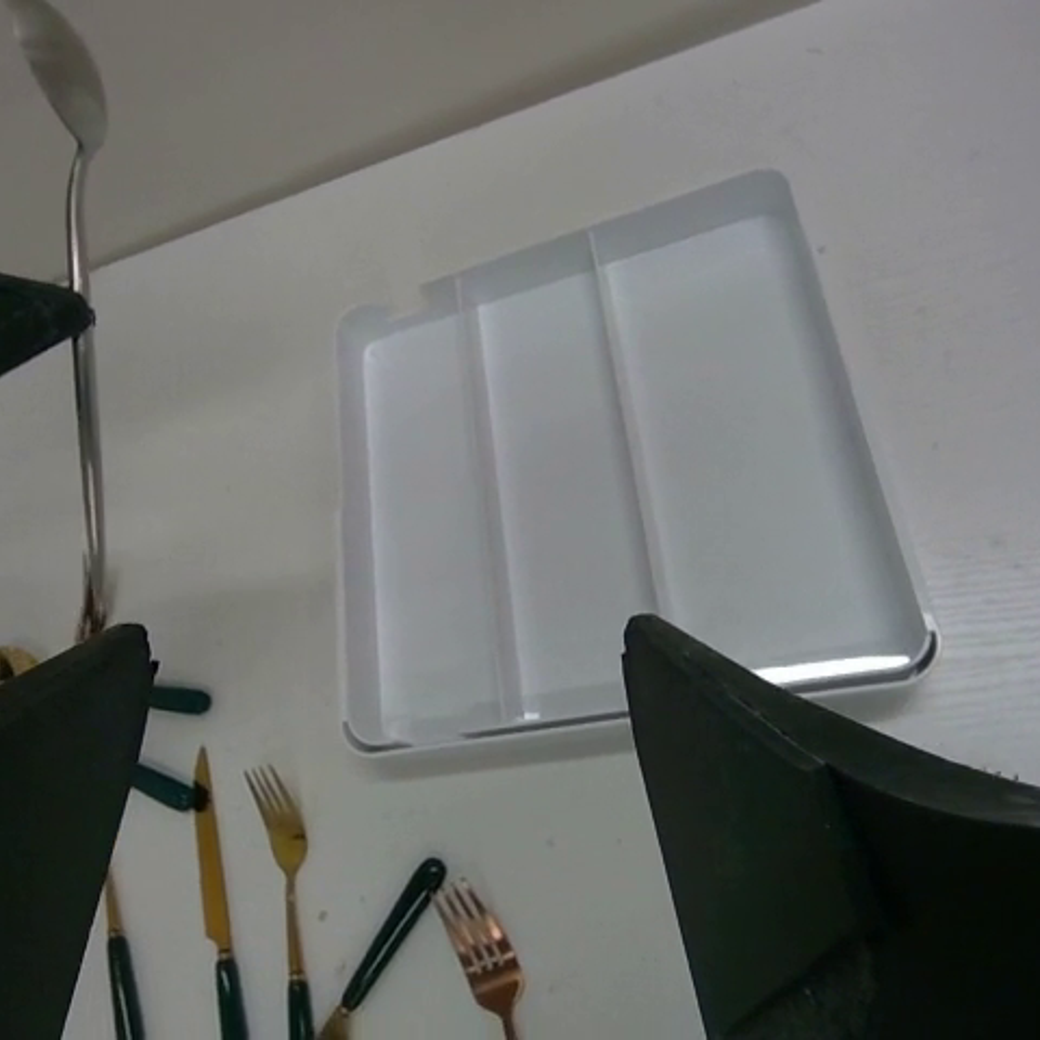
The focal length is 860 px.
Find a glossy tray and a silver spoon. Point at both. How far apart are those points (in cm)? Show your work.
Glossy tray: pixel (612, 432), depth ≈ 45.8 cm
Silver spoon: pixel (57, 55), depth ≈ 26.7 cm
Gap in the image plane ≈ 23.9 cm
Depth gap = 45.8 − 26.7 = 19.1 cm
Total distance = √(gap in the image plane² + depth gap²) = √(23.9² + 19.1²) = 30.6 cm
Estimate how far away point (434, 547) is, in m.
0.478
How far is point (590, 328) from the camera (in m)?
0.483
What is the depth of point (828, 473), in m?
0.404
